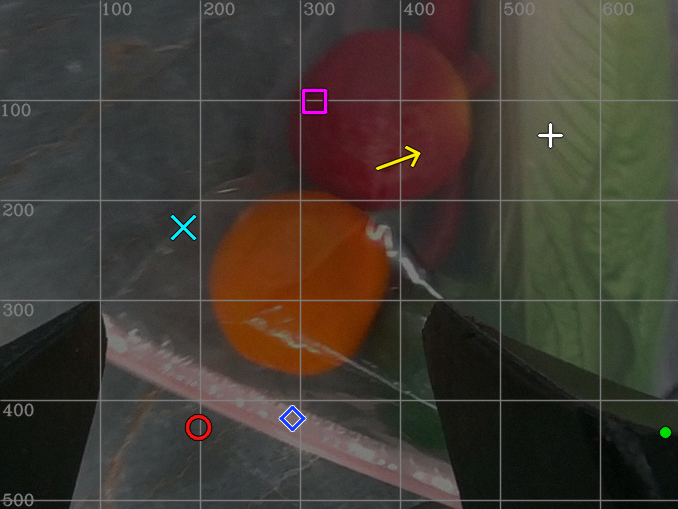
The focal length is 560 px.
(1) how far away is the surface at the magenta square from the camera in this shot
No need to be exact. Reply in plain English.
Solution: The depth of the surface at the magenta square is 216 millimeters.
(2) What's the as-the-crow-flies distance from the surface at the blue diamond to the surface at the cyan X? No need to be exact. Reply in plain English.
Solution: Going straight from the surface at the blue diamond to the surface at the cyan X covers 100 millimeters.
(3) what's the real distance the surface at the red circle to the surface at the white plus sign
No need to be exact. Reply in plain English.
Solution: In the real scene, the surface at the red circle and the surface at the white plus sign are separated by 204 millimeters, point to point.
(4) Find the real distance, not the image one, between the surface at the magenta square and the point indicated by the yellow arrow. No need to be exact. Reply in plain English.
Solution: In the real scene, the surface at the magenta square and the point indicated by the yellow arrow are separated by 45 millimeters, point to point.
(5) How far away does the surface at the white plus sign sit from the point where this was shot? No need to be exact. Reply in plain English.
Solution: The camera's distance to the surface at the white plus sign comes out to 233 millimeters.
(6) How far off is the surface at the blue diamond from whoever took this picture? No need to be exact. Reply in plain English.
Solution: Relative to the camera, the surface at the blue diamond sits at a depth of 229 millimeters.
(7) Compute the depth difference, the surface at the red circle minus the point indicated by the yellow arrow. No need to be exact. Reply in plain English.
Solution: From the viewpoint, the surface at the red circle is farther than the point indicated by the yellow arrow by approximately 52 millimeters.
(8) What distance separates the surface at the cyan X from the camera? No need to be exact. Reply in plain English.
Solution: From the viewpoint of this photo, the surface at the cyan X is 253 millimeters away.
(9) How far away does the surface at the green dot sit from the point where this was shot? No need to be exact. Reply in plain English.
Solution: Looking through the camera, the surface at the green dot is about 68 millimeters away.
